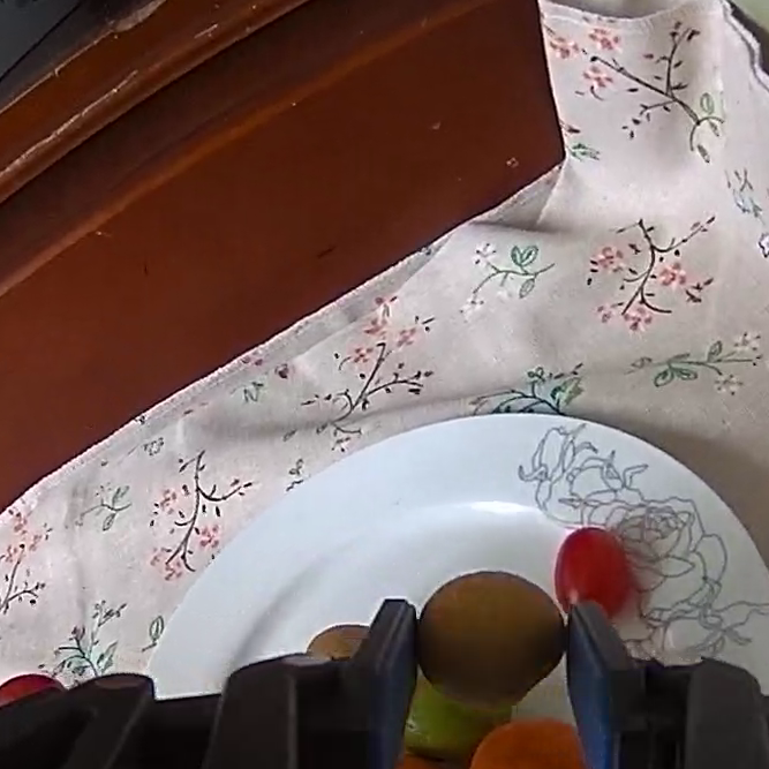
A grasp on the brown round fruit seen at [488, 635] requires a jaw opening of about 2.3 cm.
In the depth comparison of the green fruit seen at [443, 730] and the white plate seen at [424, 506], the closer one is the green fruit.
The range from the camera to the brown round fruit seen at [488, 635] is 13.5 cm.
